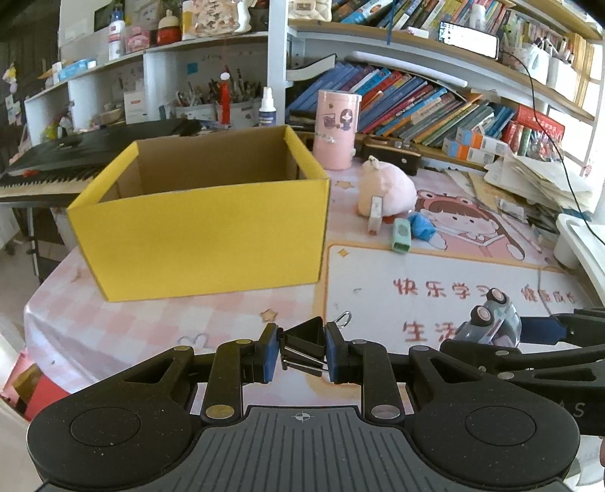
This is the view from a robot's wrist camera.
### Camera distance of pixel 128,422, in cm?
Pixel 128,422 lies at roughly 4.9 cm from the camera.

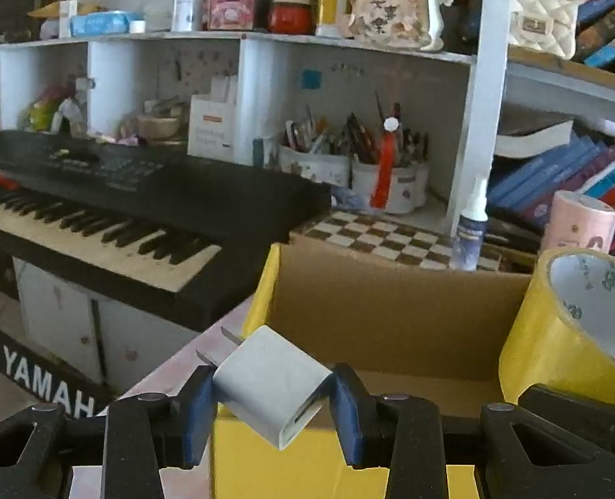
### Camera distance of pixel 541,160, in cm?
Pixel 541,160 lies at roughly 67.5 cm from the camera.

